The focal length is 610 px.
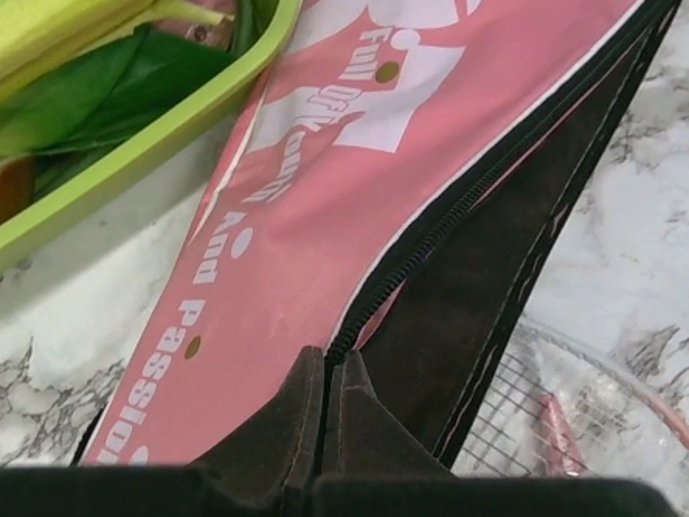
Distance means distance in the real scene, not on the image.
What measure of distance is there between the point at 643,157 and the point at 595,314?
4.09 inches

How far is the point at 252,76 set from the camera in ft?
0.928

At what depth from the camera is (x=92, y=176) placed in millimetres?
261

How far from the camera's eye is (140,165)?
1.003ft

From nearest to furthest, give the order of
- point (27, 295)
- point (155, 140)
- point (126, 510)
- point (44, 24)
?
point (126, 510) < point (44, 24) < point (155, 140) < point (27, 295)

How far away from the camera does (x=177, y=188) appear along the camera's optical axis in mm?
346

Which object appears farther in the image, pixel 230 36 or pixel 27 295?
pixel 27 295

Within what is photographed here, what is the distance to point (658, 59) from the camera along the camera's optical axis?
1.258 feet

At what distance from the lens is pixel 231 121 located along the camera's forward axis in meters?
0.352

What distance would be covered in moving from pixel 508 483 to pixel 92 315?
330 millimetres

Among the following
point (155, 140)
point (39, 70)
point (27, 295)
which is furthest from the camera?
point (27, 295)

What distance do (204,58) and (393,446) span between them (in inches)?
9.54

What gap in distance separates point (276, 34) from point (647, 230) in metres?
0.243

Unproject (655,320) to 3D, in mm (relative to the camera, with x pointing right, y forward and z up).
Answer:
(183, 350, -37)

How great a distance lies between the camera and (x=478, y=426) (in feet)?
1.085

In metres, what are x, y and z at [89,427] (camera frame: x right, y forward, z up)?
(-0.131, 0.310, -0.087)

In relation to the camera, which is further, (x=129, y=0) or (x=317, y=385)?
(x=129, y=0)

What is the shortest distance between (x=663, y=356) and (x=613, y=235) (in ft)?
0.250

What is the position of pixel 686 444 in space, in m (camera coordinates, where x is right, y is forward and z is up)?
(0.196, 0.336, -0.107)

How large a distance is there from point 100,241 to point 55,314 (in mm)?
46

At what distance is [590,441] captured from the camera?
33.4cm

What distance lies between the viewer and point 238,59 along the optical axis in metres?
0.304
